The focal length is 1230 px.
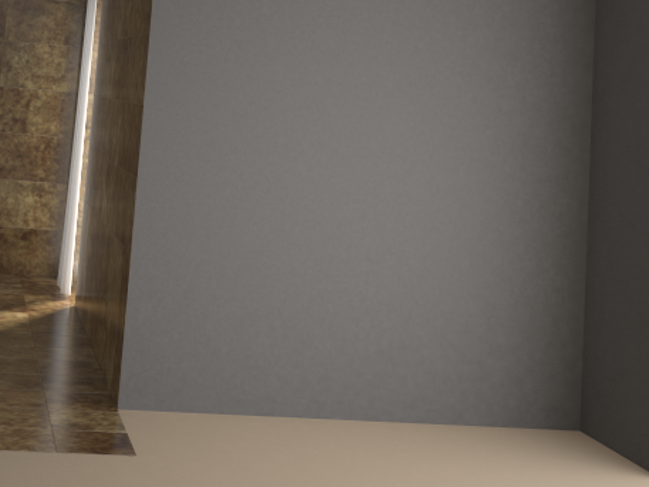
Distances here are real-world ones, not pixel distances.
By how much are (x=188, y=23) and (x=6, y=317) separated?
2.86 metres

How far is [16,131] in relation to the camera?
951cm

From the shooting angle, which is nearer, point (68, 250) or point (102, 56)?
point (102, 56)

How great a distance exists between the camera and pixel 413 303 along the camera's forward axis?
21.2 ft

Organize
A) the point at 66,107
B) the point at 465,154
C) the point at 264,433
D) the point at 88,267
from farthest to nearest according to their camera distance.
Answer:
1. the point at 66,107
2. the point at 88,267
3. the point at 465,154
4. the point at 264,433

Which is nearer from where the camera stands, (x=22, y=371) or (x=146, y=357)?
(x=146, y=357)

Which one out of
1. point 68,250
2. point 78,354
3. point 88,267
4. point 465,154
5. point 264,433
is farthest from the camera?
point 68,250

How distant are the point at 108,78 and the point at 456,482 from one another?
332 cm

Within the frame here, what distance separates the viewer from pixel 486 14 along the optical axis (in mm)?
6380

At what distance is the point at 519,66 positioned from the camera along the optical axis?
646 cm

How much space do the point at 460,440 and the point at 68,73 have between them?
471 cm

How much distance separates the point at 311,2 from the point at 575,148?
1.57 meters

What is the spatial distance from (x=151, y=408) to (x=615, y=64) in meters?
2.83

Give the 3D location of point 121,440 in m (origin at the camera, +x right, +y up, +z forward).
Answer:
(-0.88, -0.83, 5.61)

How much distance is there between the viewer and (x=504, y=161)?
21.3ft

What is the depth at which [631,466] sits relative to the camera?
6.22 meters

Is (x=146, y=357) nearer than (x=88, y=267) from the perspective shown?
Yes

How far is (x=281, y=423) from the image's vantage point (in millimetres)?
6216

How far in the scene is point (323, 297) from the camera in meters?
6.32

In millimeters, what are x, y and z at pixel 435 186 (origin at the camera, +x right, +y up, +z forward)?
(555, 292, 6414)

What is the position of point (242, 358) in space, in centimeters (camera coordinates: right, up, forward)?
(-40, -54, 625)

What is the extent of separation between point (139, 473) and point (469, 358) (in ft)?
6.61

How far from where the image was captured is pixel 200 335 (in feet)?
20.3
